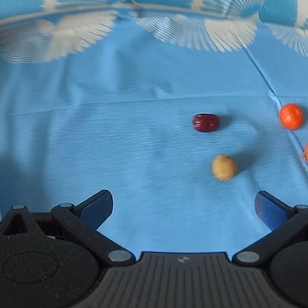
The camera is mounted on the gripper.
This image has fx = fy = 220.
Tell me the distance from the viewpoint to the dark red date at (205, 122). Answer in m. About 0.247 meters
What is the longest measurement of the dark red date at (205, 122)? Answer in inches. About 1.3 inches
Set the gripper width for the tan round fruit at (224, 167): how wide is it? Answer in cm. About 2.7 centimeters
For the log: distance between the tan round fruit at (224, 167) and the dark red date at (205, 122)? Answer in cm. About 5.9 centimeters
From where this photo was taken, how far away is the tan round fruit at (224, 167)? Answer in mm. About 215 millimeters
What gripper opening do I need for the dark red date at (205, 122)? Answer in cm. About 2.2 centimeters
